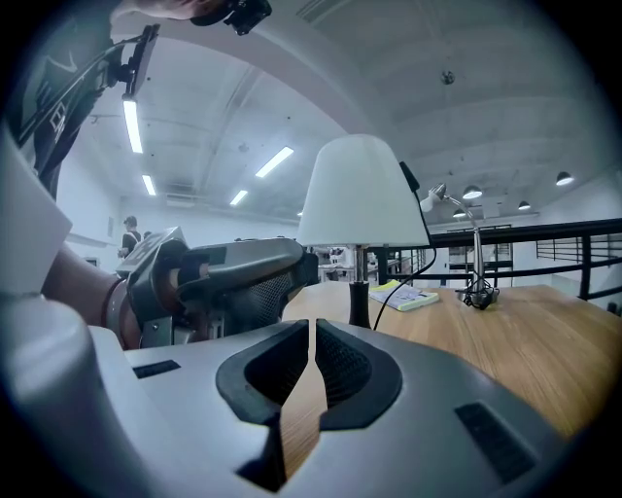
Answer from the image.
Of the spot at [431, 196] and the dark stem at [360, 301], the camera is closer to the dark stem at [360, 301].
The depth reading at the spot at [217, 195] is 16 feet.
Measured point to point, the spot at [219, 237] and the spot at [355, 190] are 19 feet apart.
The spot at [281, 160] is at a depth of 8 feet.
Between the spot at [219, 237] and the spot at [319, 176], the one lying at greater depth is the spot at [219, 237].
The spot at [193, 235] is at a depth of 15 feet.
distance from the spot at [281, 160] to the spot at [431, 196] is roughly 9 feet
